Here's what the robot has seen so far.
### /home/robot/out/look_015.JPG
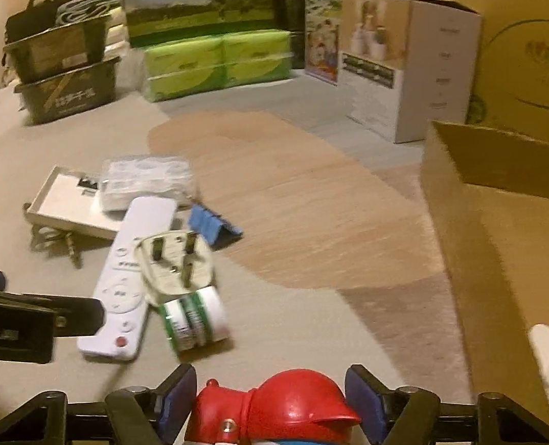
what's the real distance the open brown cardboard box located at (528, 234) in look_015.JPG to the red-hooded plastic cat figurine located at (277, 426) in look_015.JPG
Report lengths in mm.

307

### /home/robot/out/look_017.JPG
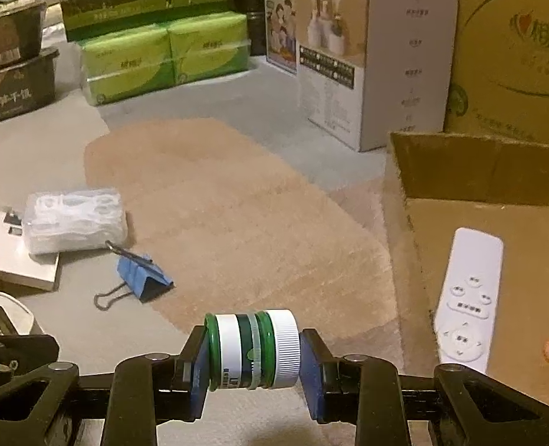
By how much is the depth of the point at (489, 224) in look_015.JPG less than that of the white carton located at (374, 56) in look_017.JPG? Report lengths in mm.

95

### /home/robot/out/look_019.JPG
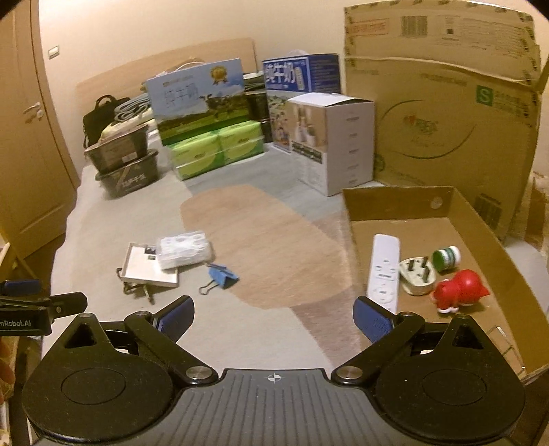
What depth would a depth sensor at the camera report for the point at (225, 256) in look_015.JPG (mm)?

274

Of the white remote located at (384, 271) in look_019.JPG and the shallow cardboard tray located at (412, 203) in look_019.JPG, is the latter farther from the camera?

Yes

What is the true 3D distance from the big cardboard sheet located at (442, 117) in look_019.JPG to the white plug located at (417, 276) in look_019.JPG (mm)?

267

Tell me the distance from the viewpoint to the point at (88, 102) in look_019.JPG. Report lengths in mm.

1173

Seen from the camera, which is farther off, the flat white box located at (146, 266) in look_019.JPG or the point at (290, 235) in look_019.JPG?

point at (290, 235) in look_019.JPG

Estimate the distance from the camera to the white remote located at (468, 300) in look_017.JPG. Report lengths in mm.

258

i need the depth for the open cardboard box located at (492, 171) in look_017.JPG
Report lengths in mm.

356

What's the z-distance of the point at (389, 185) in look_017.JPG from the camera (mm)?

341

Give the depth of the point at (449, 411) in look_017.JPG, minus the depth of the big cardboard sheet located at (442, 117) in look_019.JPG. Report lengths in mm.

-244

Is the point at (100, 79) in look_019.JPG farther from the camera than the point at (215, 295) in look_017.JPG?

Yes

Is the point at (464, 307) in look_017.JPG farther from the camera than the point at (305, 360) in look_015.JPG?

Yes

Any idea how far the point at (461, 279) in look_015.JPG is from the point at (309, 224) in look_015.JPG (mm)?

127

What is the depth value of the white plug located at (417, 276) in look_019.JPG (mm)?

285

